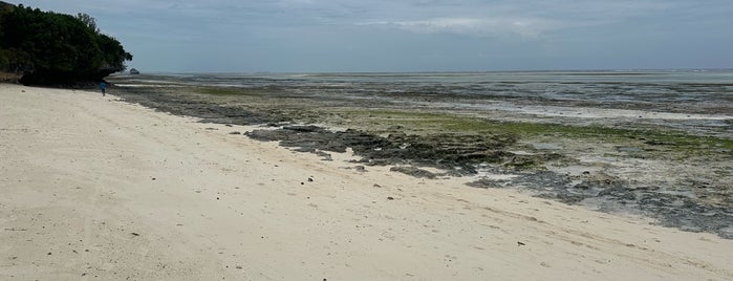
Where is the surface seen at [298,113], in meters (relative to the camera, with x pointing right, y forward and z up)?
(-3.32, 25.39, 1.30)

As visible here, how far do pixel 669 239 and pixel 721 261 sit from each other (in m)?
0.88

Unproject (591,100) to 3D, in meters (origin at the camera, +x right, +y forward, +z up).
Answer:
(16.12, 37.31, 2.89)

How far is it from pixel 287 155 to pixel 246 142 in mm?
2559

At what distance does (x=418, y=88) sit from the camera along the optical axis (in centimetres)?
6100

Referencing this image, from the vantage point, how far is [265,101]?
36.2m

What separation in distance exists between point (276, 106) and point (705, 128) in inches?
841

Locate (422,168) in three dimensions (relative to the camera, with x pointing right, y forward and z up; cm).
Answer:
(127, 1189, -63)

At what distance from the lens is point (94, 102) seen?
26.9 meters

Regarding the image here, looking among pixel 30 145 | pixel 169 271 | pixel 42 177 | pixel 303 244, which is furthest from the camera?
pixel 30 145

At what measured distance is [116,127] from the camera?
15602 mm

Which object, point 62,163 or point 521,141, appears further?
point 521,141

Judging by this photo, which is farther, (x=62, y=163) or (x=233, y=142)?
(x=233, y=142)

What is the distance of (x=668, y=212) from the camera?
8.42 metres

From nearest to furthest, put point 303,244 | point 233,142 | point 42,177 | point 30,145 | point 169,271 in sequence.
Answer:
1. point 169,271
2. point 303,244
3. point 42,177
4. point 30,145
5. point 233,142

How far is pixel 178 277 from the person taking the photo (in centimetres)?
461

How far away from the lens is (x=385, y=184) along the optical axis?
9.86 meters

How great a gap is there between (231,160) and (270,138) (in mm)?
4759

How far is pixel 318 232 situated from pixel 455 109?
24.2m

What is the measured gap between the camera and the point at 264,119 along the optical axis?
2230 centimetres

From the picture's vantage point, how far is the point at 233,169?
10133mm

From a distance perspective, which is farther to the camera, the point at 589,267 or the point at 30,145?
the point at 30,145

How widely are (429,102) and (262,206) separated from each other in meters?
29.9
